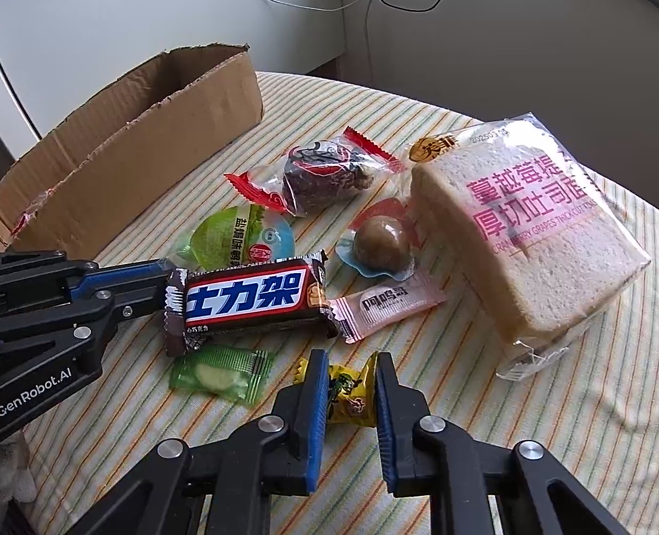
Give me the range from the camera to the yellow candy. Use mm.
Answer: 109 mm
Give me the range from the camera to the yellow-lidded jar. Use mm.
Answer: no yellow-lidded jar in view
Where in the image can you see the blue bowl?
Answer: no blue bowl in view
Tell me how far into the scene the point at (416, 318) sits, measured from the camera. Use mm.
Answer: 137 mm
